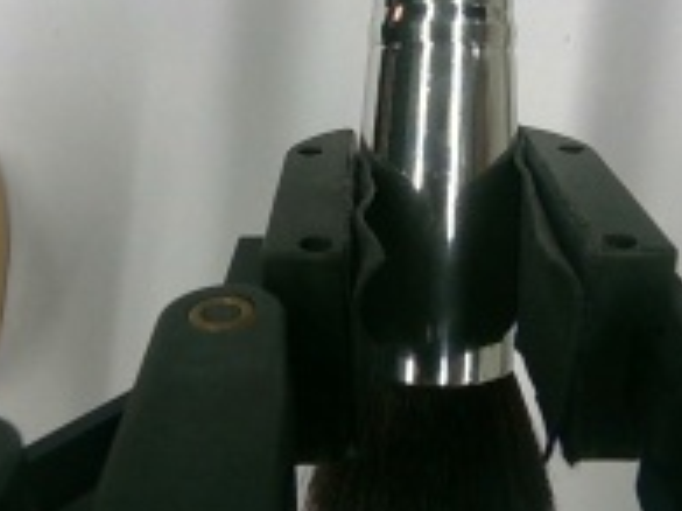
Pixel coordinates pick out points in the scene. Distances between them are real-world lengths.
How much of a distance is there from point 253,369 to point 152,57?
16.2cm

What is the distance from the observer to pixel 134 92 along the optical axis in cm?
21.1

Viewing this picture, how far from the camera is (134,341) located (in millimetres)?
218

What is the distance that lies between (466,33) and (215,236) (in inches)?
5.52

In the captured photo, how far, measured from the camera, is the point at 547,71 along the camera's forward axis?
19.9 cm

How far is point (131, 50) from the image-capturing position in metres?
0.210

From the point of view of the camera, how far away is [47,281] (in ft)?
0.718

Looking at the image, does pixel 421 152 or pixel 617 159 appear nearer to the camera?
pixel 421 152

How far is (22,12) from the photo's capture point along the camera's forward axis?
21.1cm

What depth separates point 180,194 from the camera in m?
0.212

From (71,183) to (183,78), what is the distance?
0.043 metres

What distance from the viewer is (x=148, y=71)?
210mm

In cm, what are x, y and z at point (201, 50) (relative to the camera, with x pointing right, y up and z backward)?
(-3.8, 5.6, -20.8)

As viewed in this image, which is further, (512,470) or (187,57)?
(187,57)

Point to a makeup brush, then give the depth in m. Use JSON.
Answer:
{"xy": [442, 120], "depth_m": 0.084}

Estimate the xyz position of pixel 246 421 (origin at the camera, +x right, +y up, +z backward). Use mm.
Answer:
(-7, -13, -62)

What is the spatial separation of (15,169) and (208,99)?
5.8 cm

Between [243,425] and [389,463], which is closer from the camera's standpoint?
[243,425]
